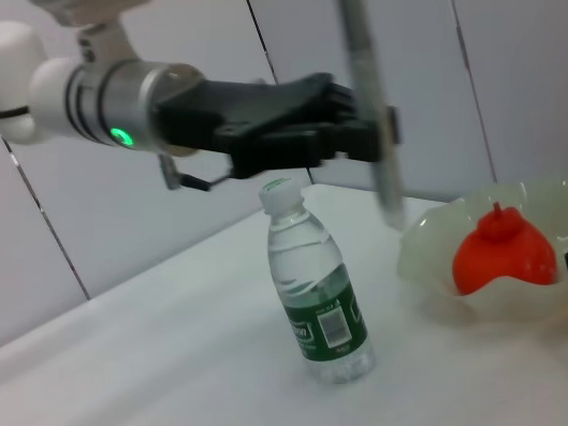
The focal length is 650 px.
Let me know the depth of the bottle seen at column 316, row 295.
It's 510 millimetres away.
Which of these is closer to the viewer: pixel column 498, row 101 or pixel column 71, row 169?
It's pixel column 498, row 101.
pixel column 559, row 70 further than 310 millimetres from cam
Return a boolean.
true
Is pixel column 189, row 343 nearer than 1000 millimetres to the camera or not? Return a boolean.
true
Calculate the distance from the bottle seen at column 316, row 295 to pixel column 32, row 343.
Close to 516 millimetres.
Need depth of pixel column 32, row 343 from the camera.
Approximately 869 millimetres.
